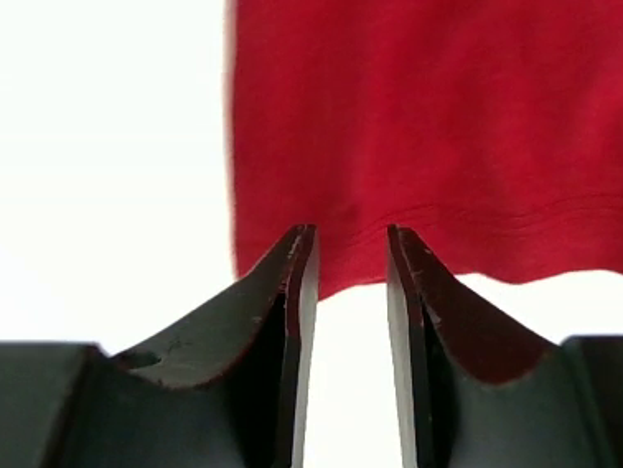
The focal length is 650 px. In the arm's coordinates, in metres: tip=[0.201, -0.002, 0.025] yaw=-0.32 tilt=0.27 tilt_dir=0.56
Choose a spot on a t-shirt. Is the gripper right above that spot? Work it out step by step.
T-shirt: pixel (552, 4)
Spot straight below the gripper: (332, 169)
Error right in the image: about 0.052 m
Error up in the image: about 0.043 m
Image right, in the arm's axes = (cos(yaw), sin(yaw)) = (cos(-0.32), sin(-0.32)) = (0.949, -0.315)
Image up, in the arm's axes = (-sin(yaw), cos(yaw)) = (0.315, 0.949)
Move = error right * image right + error up * image up = 0.052 * (0.949, -0.315) + 0.043 * (0.315, 0.949) = (0.063, 0.024) m
Goal = tip + move = (0.201, -0.002) + (0.063, 0.024) = (0.264, 0.022) m
Length of the move = sqrt(0.063^2 + 0.024^2) = 0.067 m
Lined up (within 0.02 m)? 0.067 >= 0.02, so no
